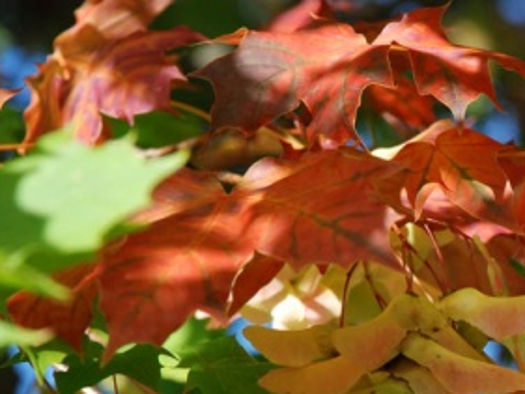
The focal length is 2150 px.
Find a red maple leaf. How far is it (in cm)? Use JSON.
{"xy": [225, 243], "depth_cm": 66.8}
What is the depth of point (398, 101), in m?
0.902
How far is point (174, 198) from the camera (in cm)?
68.2
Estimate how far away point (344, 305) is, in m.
0.722
